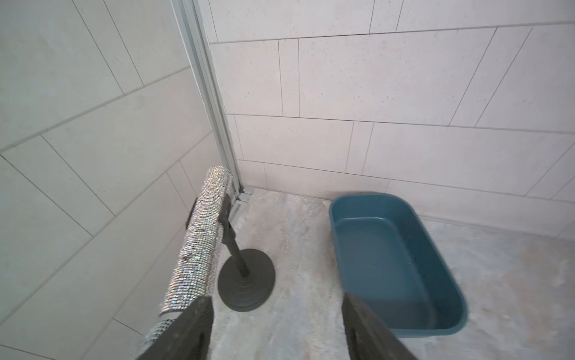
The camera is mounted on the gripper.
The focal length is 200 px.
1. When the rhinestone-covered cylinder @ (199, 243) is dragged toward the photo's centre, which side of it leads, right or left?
right
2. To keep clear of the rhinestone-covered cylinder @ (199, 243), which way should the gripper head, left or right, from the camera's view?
right
